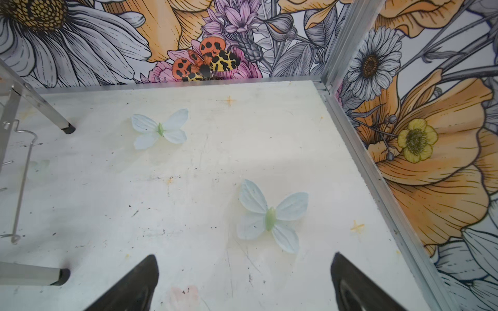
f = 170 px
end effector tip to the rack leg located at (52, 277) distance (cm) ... 23
